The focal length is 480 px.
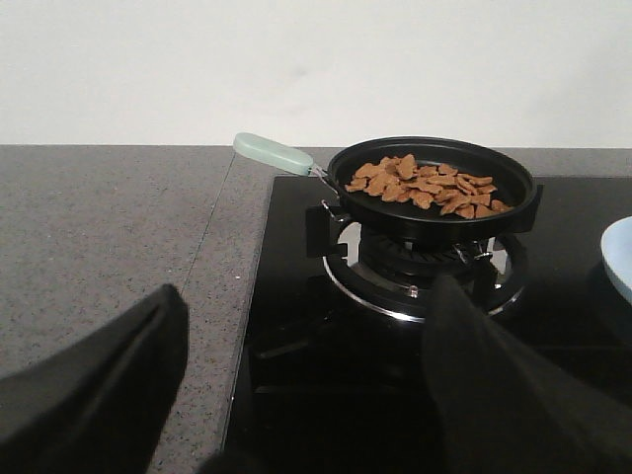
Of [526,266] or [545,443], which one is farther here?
[526,266]

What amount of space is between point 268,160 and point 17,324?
0.231 meters

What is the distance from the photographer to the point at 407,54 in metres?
0.618

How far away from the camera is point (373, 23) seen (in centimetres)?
59.7

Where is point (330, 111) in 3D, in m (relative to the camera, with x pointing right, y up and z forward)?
(0.018, 0.141, 0.658)

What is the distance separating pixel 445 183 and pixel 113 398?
1.192 feet

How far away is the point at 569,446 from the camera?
0.066 m

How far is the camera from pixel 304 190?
1.851 feet

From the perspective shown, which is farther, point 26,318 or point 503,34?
point 503,34

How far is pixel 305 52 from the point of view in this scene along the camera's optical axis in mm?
616

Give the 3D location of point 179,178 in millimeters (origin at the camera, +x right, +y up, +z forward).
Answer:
(-168, 45, 593)

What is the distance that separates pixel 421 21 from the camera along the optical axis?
59.6 cm

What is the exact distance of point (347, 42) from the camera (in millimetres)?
609

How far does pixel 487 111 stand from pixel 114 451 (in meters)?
0.660

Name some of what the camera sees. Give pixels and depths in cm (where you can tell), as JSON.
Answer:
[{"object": "pale green handle", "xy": [274, 154], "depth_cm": 37.3}, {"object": "meat", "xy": [426, 186], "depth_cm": 40.5}, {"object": "black frying pan", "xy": [513, 201]}]

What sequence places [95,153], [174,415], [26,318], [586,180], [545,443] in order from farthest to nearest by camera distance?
[95,153], [586,180], [26,318], [174,415], [545,443]

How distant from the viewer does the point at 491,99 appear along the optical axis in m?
0.650

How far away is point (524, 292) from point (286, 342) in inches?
8.00
